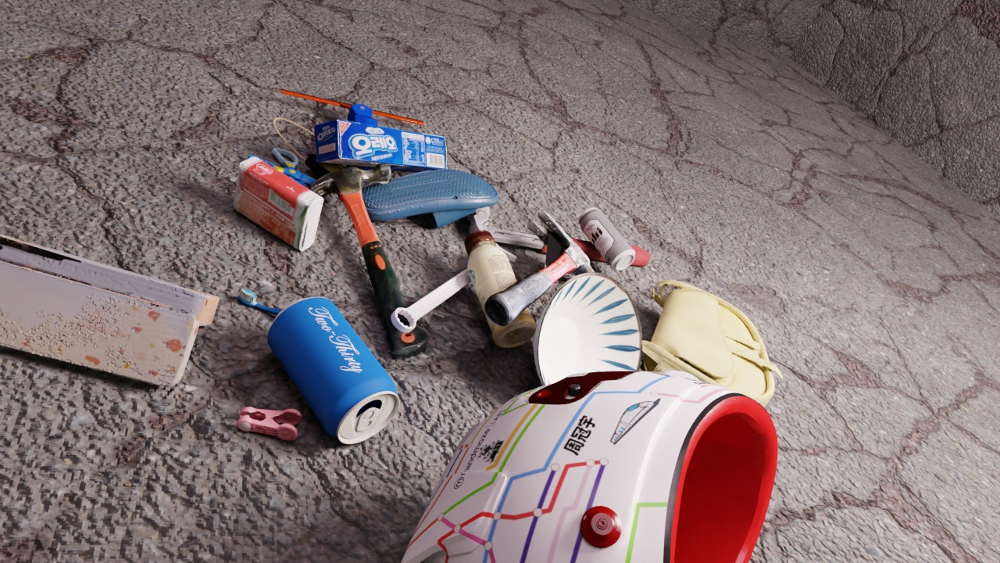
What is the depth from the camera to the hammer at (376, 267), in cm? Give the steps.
Opposite edges: (337, 167), (425, 348)
Real size across the view ≈ 25.7 cm
Size in pixels = √((425 − 337)² + (348 − 167)²) = 201 px
Focal length ≈ 720 px
Distance from the camera = focal length × real size / size in pixels = 720 × 25.7 / 201 = 92.1 cm
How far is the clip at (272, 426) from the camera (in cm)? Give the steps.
Opposite edges: (237, 419), (297, 432)
Real size across the view ≈ 5.8 cm
Size in pixels = √((297 − 237)² + (432 − 419)²) = 61 px
Distance from the camera = focal length × real size / size in pixels = 720 × 5.8 / 61 = 68.5 cm
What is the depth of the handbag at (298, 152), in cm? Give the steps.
Opposite edges: (276, 117), (331, 172)
Real size across the view ≈ 11.9 cm
Size in pixels = √((331 − 276)² + (172 − 117)²) = 78 px
Distance from the camera = focal length × real size / size in pixels = 720 × 11.9 / 78 = 109.8 cm
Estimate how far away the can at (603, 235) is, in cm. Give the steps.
Opposite edges: (583, 211), (629, 266)
Real size across the view ≈ 11.1 cm
Size in pixels = √((629 − 583)² + (266 − 211)²) = 72 px
Distance from the camera = focal length × real size / size in pixels = 720 × 11.1 / 72 = 111.0 cm
